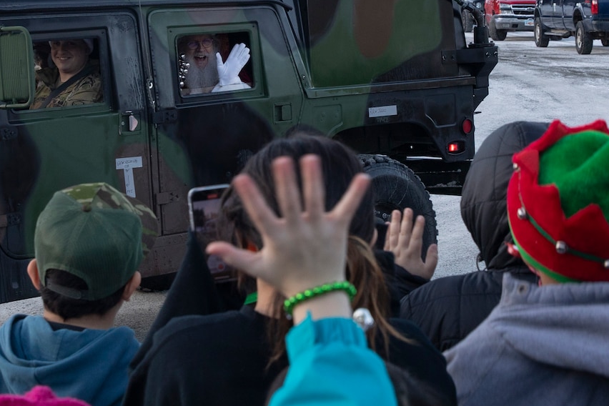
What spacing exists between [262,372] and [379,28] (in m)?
5.29

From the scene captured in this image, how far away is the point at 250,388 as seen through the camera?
1.69 metres

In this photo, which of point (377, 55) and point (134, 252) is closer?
point (134, 252)

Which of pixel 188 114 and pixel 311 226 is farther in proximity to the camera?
pixel 188 114

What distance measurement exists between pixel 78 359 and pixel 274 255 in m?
1.21

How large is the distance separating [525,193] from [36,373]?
1265 millimetres

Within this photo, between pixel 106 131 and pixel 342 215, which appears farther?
pixel 106 131

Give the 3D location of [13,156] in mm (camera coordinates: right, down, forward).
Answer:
(-1541, -245, 4982)

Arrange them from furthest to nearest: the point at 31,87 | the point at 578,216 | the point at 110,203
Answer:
the point at 31,87
the point at 110,203
the point at 578,216

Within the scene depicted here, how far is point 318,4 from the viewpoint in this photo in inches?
250

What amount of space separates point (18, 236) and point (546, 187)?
12.6 feet

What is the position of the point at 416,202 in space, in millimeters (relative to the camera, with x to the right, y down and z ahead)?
(774, -2, 6493)

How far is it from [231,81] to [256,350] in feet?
14.3

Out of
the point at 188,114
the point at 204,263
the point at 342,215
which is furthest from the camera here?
the point at 188,114

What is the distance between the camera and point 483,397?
1730 millimetres

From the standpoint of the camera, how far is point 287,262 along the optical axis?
1.28 meters

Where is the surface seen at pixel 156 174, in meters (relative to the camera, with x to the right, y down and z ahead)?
(-0.87, -0.17, 5.54)

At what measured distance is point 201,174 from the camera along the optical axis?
225 inches

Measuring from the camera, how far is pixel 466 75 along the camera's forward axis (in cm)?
710

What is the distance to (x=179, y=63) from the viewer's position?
5.69 metres

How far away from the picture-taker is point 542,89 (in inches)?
673

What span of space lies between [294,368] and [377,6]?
5.69 metres

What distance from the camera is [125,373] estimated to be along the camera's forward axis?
2399 mm
